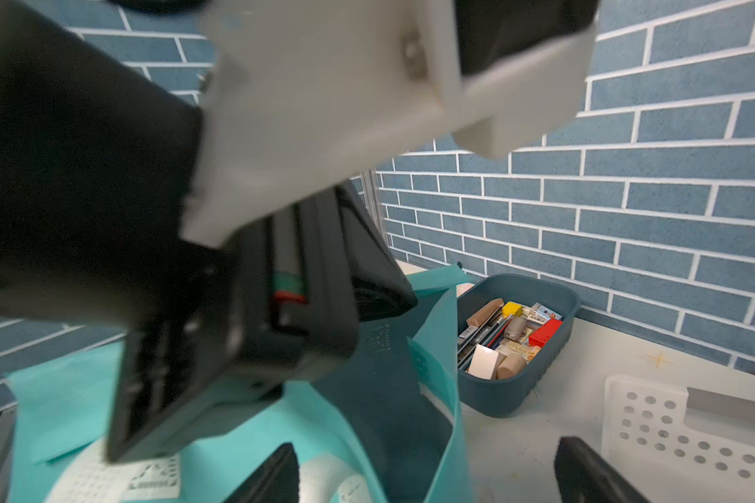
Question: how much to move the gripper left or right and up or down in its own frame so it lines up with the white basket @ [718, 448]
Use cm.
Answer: Aligning the claw with the white basket @ [718, 448] in gripper coordinates takes 25.8 cm to the right and 15.6 cm down.

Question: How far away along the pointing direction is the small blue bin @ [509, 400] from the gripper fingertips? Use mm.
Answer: Roughly 203 mm ahead of the tips.

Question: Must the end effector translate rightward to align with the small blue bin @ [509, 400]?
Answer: Yes.

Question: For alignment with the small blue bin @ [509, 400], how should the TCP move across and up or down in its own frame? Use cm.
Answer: Move the gripper 10.2 cm to the right and 19.7 cm down.

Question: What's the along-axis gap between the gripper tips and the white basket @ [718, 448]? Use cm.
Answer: Still 11.7 cm.

